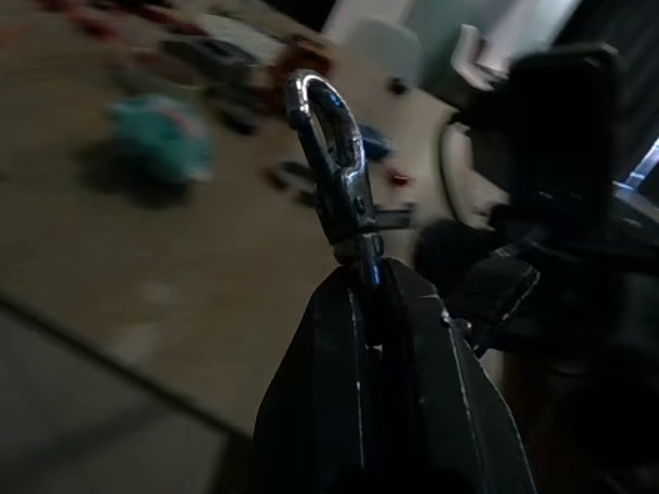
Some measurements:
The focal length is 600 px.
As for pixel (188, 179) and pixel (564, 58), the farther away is pixel (188, 179).
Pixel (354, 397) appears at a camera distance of 3 in.
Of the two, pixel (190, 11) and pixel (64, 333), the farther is pixel (190, 11).
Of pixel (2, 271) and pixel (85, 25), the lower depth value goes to pixel (2, 271).
